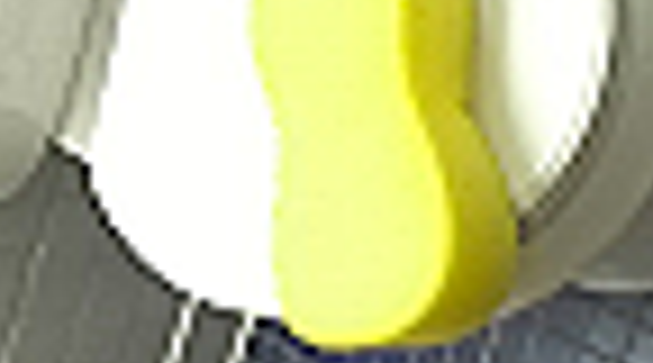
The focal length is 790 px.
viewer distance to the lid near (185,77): 63.6 cm.
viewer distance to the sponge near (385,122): 37.9 cm.
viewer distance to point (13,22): 71.2 cm.
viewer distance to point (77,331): 111.3 cm.
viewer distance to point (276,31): 44.6 cm.
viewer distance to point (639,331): 77.6 cm.
